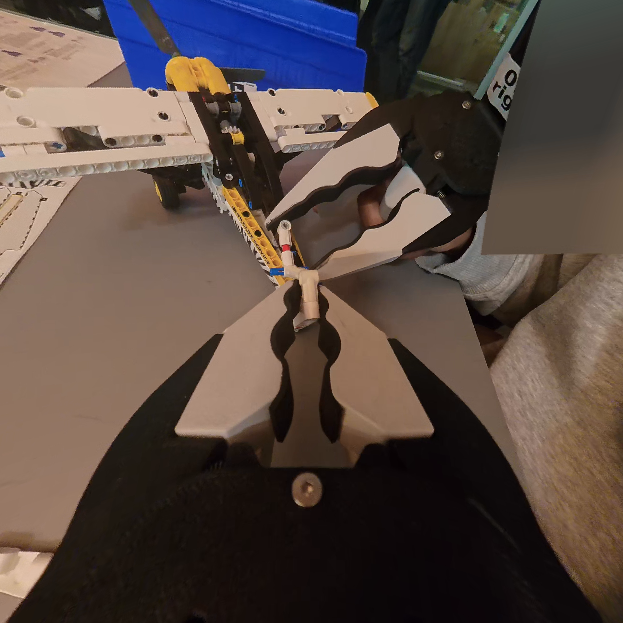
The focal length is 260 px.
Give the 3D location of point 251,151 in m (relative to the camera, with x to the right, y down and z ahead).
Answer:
(-0.040, -0.108, 0.177)

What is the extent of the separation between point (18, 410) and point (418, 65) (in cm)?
213.3

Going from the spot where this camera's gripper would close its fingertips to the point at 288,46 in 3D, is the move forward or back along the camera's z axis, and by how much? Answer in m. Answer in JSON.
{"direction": "forward", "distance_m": 0.126}

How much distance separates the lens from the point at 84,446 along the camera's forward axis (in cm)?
14.0

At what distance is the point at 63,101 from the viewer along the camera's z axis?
13.7 cm

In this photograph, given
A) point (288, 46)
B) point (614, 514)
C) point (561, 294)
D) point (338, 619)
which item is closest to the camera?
point (338, 619)

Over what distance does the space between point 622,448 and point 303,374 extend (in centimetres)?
19.5

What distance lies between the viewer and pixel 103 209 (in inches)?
9.04

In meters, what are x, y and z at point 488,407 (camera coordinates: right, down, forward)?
(0.135, 0.073, 0.200)

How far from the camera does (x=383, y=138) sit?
164mm

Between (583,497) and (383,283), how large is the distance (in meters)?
0.192

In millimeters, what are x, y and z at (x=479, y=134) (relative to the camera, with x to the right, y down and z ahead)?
(106, -112, 166)

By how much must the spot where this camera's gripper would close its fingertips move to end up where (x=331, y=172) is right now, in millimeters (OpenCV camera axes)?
(12, -71, 8)

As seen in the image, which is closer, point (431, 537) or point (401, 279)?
point (431, 537)

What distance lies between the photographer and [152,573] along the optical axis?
0.040 m

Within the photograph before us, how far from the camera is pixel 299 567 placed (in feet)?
0.135

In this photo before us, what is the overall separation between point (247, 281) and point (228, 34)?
10.87 inches

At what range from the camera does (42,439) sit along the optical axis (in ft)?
0.452

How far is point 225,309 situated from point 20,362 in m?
0.120

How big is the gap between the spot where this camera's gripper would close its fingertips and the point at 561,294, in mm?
217

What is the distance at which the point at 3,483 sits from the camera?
12.6cm

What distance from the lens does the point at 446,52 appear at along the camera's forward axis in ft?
10.504

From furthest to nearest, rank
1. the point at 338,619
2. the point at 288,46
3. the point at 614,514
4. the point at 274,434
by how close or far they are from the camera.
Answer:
the point at 288,46
the point at 614,514
the point at 274,434
the point at 338,619

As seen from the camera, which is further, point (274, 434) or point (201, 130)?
point (201, 130)

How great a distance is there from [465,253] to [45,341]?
0.324 meters

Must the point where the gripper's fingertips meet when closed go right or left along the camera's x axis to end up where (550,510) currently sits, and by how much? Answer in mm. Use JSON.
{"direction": "right", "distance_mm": 151}

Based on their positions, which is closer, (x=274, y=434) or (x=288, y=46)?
(x=274, y=434)
